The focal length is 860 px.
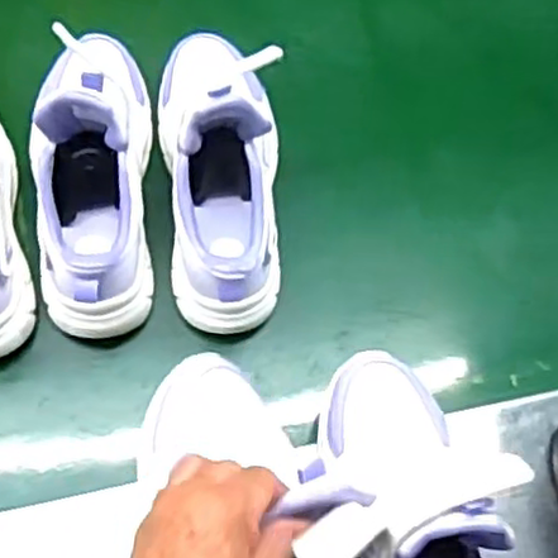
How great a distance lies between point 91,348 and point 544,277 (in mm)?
375

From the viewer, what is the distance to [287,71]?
759mm

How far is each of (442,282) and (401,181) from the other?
0.322 feet

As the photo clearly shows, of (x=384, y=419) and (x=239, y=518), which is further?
(x=384, y=419)

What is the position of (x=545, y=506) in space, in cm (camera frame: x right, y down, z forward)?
(18.8, 16.1, 60.9)

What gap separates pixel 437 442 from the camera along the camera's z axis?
0.575 meters

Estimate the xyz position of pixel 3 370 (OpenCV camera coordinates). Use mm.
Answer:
(-215, 71, 655)

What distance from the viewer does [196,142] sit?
603 mm

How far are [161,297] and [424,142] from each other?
272 mm

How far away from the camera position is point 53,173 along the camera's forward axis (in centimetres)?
62.0

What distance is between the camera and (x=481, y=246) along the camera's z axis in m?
0.720

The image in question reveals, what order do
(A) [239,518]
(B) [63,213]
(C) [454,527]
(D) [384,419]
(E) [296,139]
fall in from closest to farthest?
(A) [239,518]
(C) [454,527]
(D) [384,419]
(B) [63,213]
(E) [296,139]

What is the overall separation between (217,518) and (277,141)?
391mm

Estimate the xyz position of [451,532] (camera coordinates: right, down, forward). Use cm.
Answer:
(9.2, 13.5, 45.9)

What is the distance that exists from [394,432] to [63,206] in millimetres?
296

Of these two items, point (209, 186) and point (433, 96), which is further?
point (433, 96)

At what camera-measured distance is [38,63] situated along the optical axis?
74.4cm

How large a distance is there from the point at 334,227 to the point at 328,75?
0.471ft

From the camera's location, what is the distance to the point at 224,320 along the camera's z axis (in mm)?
641

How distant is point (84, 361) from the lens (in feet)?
2.175

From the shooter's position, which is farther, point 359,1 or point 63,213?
point 359,1

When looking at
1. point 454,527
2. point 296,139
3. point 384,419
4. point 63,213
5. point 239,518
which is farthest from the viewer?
point 296,139

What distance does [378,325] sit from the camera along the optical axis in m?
0.691
